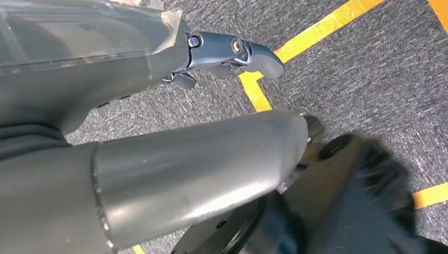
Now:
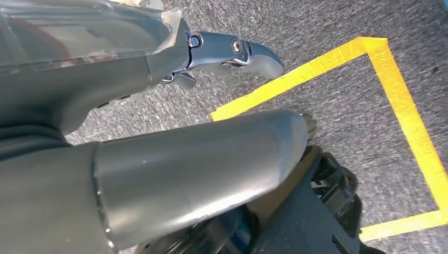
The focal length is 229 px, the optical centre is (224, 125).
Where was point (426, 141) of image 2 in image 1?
out of view
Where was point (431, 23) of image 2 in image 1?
out of view
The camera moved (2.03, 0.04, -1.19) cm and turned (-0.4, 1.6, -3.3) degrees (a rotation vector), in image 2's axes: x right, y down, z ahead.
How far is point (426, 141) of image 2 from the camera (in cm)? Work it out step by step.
Same point in image 1: out of view, so can't triangulate
Depth by eye ~ 39.1 cm
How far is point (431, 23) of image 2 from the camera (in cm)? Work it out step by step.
Same point in image 1: out of view, so can't triangulate
Depth by eye ~ 35.7 cm
